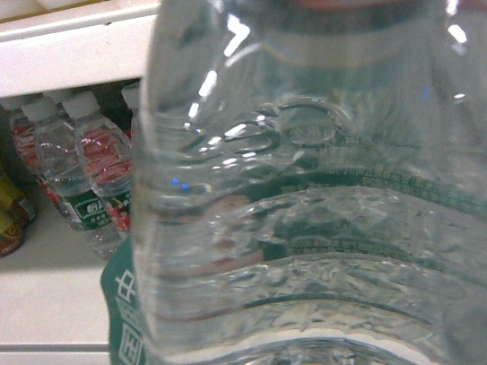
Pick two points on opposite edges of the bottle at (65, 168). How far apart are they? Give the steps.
Actual span ≈ 21.6 cm
Edges: (36, 101), (104, 258)
Apparent span = √((104 − 36)² + (258 − 101)²) = 171 px
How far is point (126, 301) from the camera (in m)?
0.116
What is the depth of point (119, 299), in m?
0.116
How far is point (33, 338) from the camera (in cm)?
40.8
